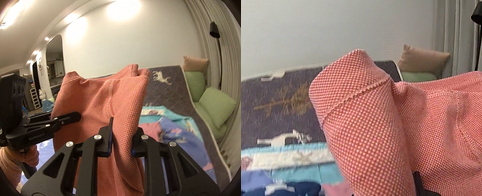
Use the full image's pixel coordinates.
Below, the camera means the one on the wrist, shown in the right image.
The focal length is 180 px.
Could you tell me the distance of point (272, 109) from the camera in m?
1.05

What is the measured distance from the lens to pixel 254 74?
1167mm

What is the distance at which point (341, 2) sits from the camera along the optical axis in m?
1.28

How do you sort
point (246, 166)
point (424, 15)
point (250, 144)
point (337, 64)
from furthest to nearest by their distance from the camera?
point (424, 15)
point (250, 144)
point (246, 166)
point (337, 64)

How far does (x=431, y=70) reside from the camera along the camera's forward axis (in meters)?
1.40

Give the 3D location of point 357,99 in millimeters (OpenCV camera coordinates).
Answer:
(-2, 1, 95)

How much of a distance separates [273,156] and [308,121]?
31.0 centimetres

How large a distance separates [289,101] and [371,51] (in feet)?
2.34

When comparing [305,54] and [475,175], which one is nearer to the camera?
[475,175]

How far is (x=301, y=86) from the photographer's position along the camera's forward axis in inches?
45.31

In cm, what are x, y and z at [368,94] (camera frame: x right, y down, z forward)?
(0.4, -0.2, 9.7)

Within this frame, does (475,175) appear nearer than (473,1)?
Yes

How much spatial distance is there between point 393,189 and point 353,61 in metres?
0.07

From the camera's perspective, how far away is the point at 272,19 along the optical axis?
1163mm

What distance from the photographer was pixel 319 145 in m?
0.88

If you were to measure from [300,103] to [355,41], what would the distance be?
0.62 metres

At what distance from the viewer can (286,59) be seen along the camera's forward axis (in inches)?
48.53

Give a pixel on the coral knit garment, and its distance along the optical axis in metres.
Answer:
(429, 128), 0.140 metres
